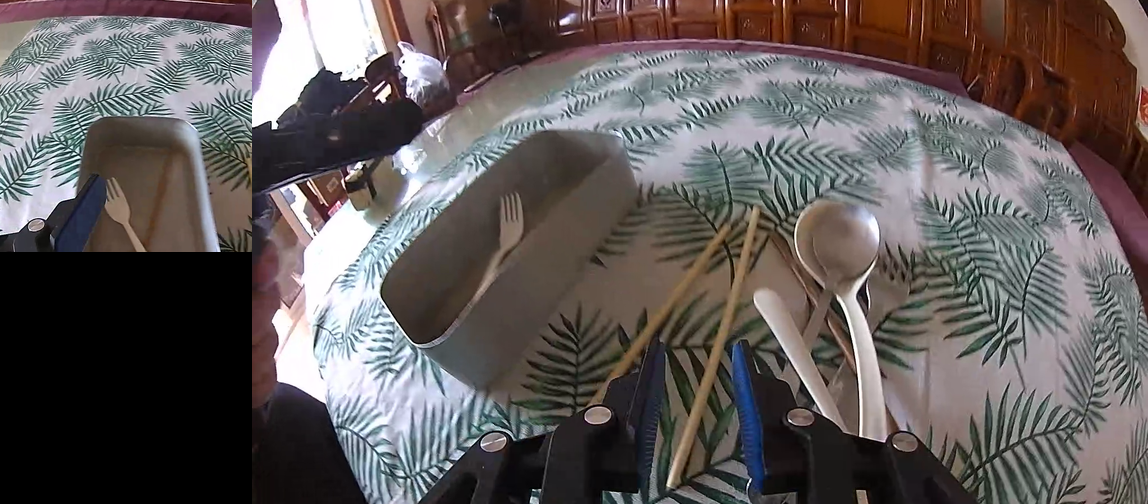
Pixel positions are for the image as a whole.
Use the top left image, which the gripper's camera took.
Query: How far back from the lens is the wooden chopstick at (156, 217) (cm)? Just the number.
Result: 24.4
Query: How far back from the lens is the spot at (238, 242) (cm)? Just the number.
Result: 21.3
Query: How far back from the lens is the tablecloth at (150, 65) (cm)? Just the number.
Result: 44.6
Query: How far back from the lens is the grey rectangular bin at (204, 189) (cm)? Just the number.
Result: 21.3
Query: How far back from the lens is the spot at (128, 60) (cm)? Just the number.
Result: 46.2
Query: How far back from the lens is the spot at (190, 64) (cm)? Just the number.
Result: 44.8
